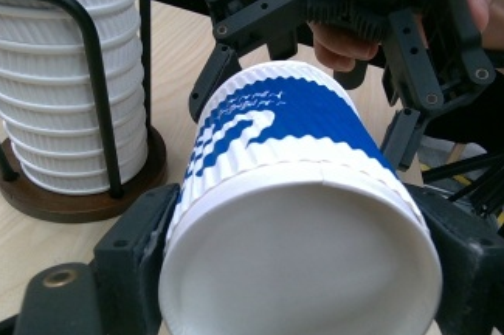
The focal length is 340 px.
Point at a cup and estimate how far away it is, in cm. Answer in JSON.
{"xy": [301, 281], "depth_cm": 7.1}
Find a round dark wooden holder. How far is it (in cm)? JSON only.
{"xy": [47, 205], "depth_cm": 19.3}
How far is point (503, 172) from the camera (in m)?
1.223
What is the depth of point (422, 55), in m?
0.154
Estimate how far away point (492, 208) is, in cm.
128.9
